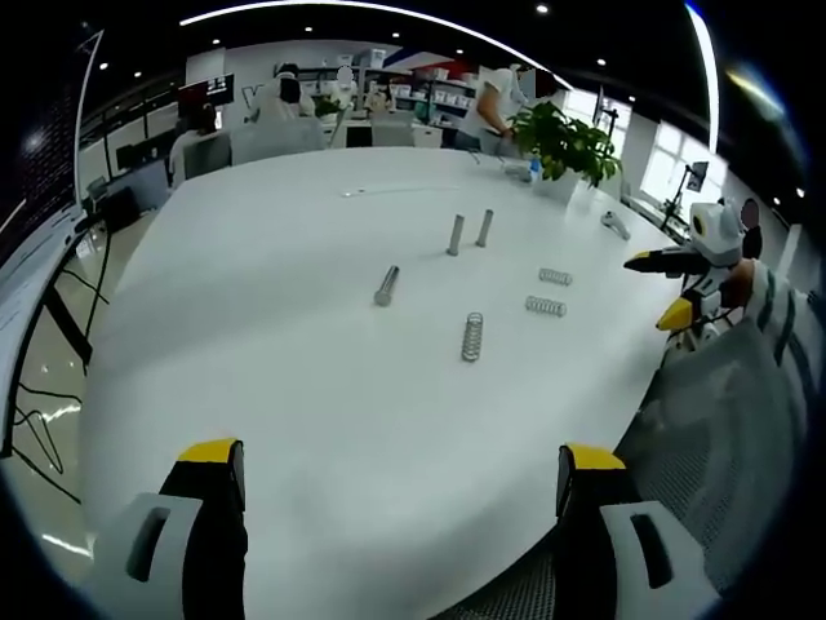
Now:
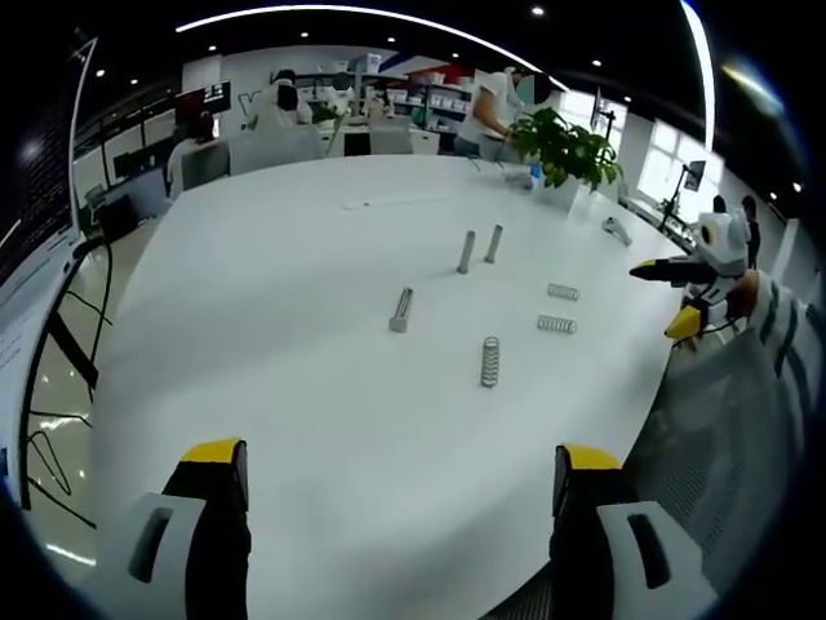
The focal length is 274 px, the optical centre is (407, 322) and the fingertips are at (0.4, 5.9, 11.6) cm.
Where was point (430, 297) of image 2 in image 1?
[417, 275]
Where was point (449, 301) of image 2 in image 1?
[438, 281]
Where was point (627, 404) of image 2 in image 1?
[621, 392]
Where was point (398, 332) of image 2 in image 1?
[382, 306]
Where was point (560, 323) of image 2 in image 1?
[550, 305]
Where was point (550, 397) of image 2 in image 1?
[535, 376]
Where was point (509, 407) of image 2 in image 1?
[490, 383]
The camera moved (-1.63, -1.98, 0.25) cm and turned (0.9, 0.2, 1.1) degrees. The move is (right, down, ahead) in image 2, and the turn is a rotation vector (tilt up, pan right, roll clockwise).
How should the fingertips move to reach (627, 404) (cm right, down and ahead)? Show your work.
Same point in image 1: (621, 392)
Lens distortion: too large to triangulate
Estimated depth ≈ 22.1 cm
Right of the camera ≈ 24.6 cm
Down from the camera ≈ 9.2 cm
From the fingertips = (right, down, depth) - fingertips = (24.6, 9.2, 22.1) - (0.4, 5.9, 11.6) = (24.2, 3.3, 10.5) cm
Is that point where the fingertips would close? no
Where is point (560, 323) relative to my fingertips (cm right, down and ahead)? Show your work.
Same point in image 1: (550, 305)
Lens distortion: too large to triangulate
Estimated depth ≈ 29.7 cm
Right of the camera ≈ 18.7 cm
Down from the camera ≈ 0.2 cm
From the fingertips = (right, down, depth) - fingertips = (18.7, 0.2, 29.7) - (0.4, 5.9, 11.6) = (18.3, -5.7, 18.1) cm
Is that point where the fingertips would close? no
